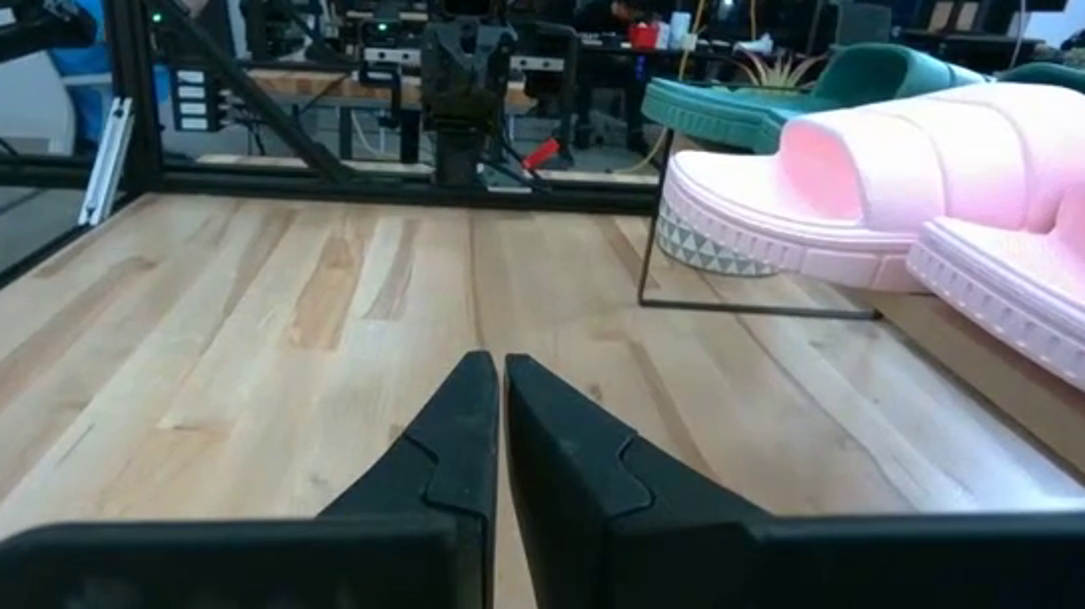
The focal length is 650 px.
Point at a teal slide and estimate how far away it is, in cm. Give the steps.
Pixel: (876, 72)
Edge pixels: (664, 125), (969, 71)
Span in pixels = sqrt((969 - 664)^2 + (125 - 71)^2) = 310 px
Real span: about 18.1 cm
Depth = focal length * real span / span in pixels = 650 * 18.1 / 310 = 38.0 cm
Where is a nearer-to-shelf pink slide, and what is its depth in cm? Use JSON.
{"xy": [972, 152], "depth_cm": 19.6}
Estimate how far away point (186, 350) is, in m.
0.436
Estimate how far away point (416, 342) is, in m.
0.461
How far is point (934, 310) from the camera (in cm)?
19.8
